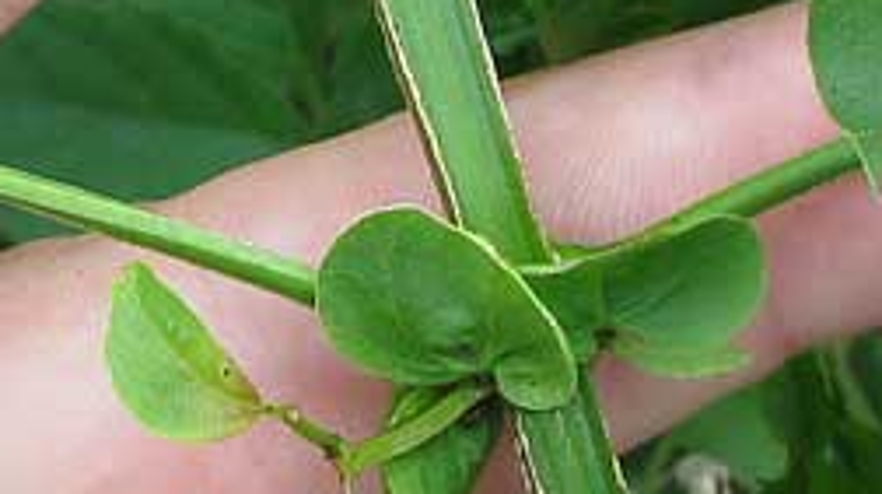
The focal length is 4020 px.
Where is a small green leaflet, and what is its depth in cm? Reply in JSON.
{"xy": [439, 310], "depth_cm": 26.9}
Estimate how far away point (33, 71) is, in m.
0.363
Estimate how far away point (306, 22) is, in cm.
38.1
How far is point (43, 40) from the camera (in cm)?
36.3
